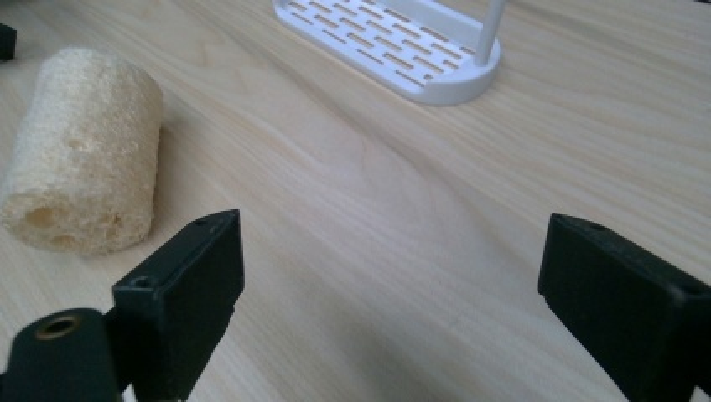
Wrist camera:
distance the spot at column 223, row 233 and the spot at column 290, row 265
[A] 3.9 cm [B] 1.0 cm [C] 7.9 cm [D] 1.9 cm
C
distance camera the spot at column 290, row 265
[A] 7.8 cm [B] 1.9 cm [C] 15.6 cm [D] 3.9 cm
C
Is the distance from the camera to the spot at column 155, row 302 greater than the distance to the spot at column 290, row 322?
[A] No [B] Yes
A
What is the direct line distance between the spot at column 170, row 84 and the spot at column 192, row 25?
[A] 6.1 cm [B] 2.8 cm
A
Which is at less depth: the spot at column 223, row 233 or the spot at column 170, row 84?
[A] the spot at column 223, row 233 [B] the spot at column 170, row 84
A
